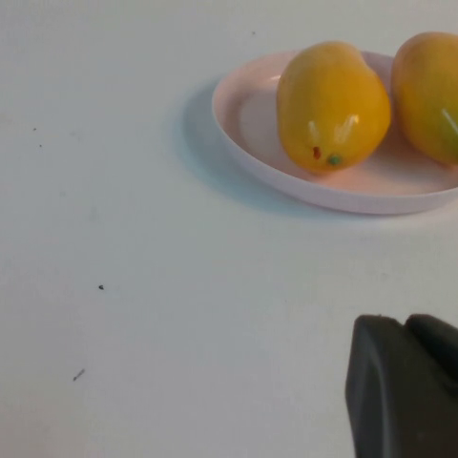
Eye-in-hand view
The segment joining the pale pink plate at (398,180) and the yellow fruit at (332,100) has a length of 3 inches.
